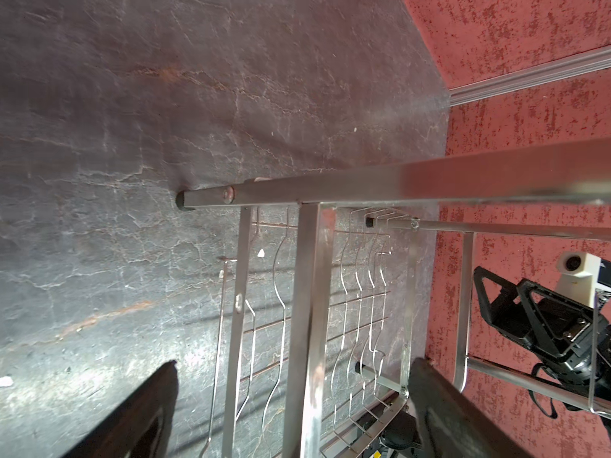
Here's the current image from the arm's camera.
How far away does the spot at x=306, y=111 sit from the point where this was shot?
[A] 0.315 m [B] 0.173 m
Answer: [A]
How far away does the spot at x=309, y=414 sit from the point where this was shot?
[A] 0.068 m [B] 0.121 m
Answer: [B]
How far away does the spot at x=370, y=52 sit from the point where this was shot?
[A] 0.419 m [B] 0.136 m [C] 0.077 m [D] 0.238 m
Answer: [A]
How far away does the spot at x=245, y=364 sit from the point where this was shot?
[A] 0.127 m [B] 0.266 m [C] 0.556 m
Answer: [B]
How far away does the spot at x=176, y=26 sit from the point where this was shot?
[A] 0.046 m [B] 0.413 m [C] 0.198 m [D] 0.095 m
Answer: [C]
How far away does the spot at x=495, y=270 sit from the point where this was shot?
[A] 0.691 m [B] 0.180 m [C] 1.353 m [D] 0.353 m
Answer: [A]
